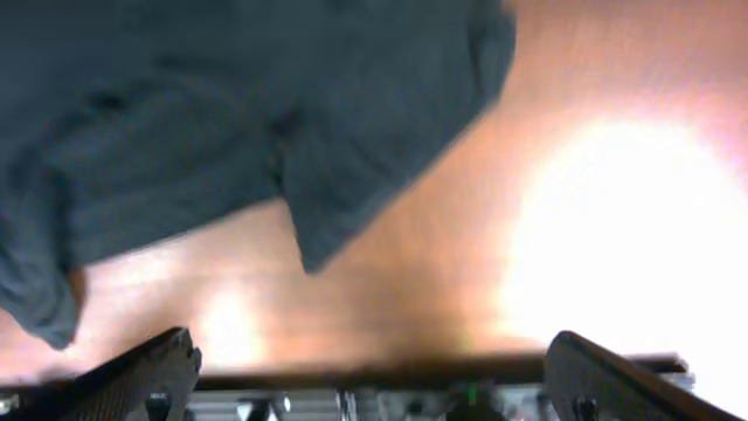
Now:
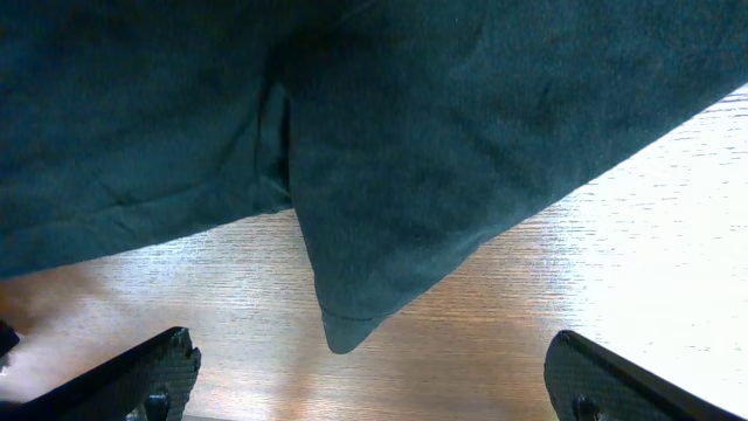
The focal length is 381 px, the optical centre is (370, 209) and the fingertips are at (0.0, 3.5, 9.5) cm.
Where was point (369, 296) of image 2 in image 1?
[323, 239]
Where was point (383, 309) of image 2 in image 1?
[333, 249]
